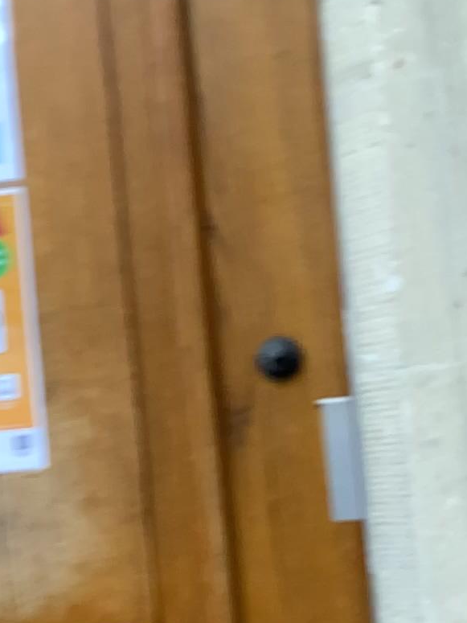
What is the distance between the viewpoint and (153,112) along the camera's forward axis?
1326 millimetres

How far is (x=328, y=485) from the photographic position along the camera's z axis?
3.34 feet

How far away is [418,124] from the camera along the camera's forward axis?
2.98ft

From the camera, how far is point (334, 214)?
937 millimetres

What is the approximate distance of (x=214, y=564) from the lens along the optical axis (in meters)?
1.29

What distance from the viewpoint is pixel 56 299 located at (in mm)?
1321

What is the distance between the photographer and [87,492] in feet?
4.27

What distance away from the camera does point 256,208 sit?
1.30 meters

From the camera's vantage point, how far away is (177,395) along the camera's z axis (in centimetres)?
131
